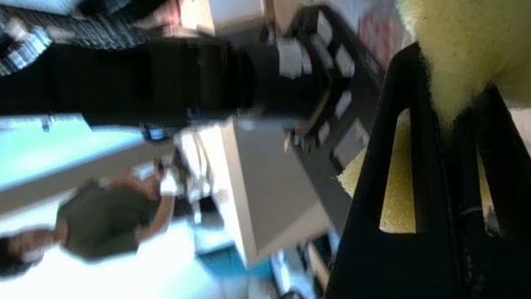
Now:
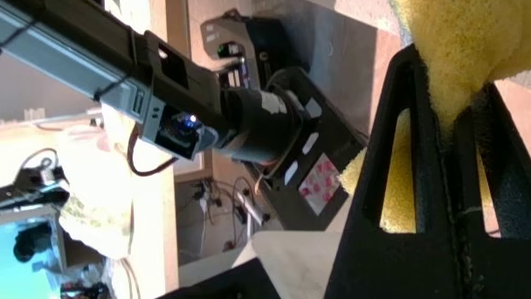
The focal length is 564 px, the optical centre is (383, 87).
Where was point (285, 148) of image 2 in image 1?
[314, 109]
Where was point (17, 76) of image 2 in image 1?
out of view
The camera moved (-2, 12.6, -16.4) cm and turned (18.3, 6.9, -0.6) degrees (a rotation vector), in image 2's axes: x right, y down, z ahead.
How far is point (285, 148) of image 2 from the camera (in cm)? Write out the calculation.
In image 1: (314, 109)
Lens distortion: small
Without the rotation = (314, 109) rotated by (-18.3, -6.9, 0.6) degrees = (235, 300)
Shift in y = 300 − 148 = 152 px
Pixels from centre = 300 − 87 = 213 px
Depth = (focal length × move down − pixels from centre × move ahead) / shift = (564 × 12.6 − 213 × (-16.4)) / 152 = (7106.4 − (-3493.2)) / 152 = 10599.6 / 152 = 69.7 cm
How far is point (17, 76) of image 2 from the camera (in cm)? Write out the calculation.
In image 1: out of view, so can't triangulate
Estimated depth ≈ 162.4 cm
